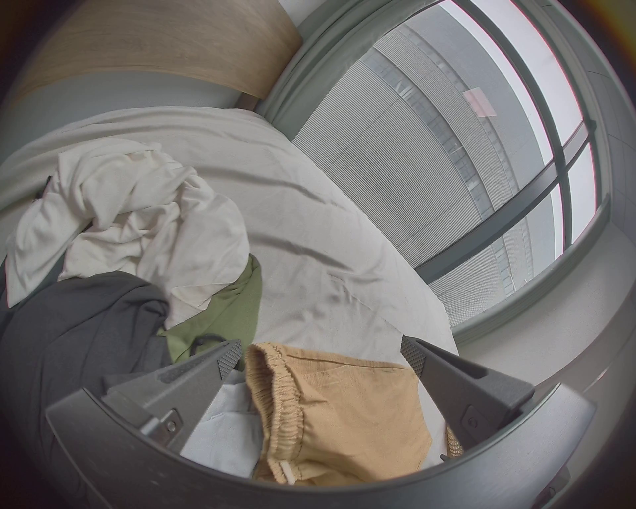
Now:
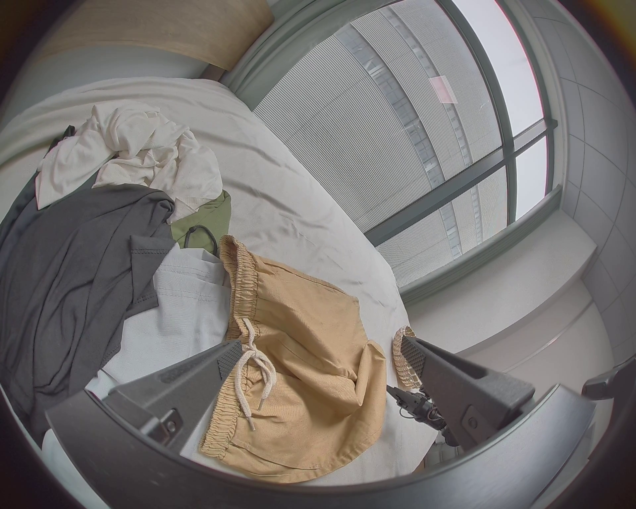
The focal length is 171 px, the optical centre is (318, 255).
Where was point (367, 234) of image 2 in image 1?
[419, 269]
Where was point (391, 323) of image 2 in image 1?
hidden
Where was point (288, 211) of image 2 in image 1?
[337, 267]
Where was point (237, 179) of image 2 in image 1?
[272, 232]
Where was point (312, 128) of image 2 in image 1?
[356, 157]
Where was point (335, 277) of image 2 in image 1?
[393, 348]
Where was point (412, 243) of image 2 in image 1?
[468, 278]
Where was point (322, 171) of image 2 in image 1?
[368, 203]
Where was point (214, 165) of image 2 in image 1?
[236, 223]
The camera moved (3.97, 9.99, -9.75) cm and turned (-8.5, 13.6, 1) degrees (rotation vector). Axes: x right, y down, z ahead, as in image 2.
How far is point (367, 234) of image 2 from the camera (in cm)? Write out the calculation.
Same point in image 1: (419, 269)
Lens distortion: too large to triangulate
Depth ≈ 156.2 cm
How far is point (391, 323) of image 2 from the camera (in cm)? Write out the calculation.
Same point in image 1: hidden, so can't triangulate
Depth ≈ 78.6 cm
